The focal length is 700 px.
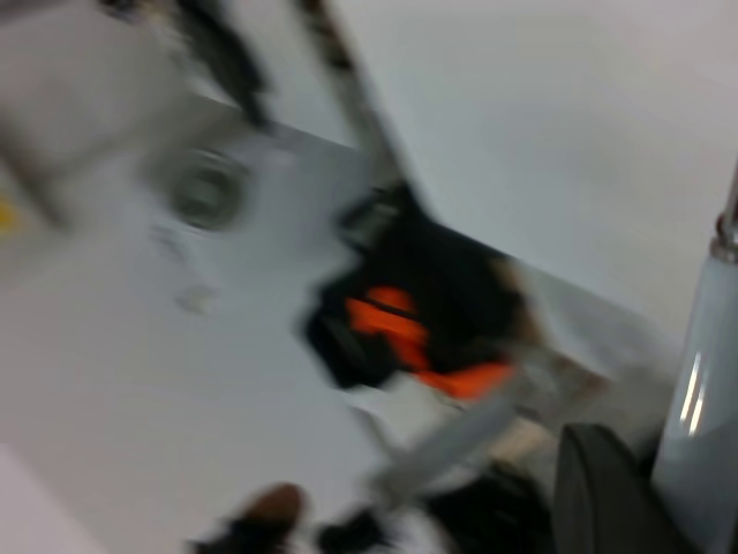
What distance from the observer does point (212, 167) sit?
257.5 centimetres

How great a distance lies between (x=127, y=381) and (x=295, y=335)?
2.213ft

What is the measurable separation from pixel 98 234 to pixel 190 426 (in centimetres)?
87.0

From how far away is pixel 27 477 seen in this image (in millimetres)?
2573

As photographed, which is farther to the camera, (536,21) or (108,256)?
(108,256)

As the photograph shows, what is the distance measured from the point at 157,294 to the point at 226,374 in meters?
0.437

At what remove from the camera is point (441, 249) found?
4.430 ft

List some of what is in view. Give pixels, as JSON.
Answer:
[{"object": "blue spoon", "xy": [706, 369]}]

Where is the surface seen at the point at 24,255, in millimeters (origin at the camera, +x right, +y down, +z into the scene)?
(-1342, -109, 2812)

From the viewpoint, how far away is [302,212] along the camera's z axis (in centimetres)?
269.2

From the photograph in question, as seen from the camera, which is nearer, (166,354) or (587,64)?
(587,64)

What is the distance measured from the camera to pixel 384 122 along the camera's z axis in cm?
75.9

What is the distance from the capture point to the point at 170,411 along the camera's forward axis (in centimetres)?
274.1

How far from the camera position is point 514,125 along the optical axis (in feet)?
1.746

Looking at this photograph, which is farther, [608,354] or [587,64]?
[608,354]

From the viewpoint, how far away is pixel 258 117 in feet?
5.508

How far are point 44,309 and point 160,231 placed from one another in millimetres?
546

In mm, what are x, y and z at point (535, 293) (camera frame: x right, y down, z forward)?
(180, 11, 731)
